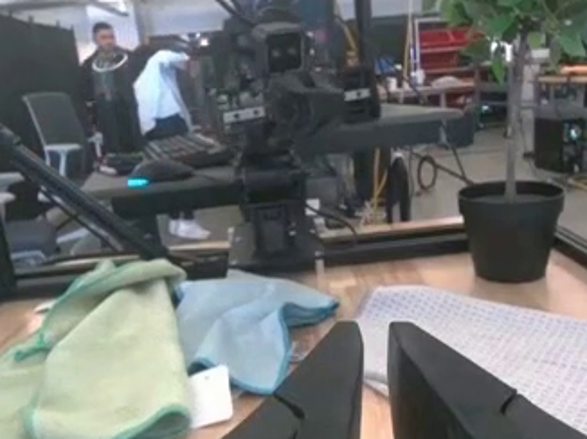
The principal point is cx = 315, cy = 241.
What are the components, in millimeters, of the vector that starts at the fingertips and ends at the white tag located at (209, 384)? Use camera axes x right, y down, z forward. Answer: (-97, 94, 358)
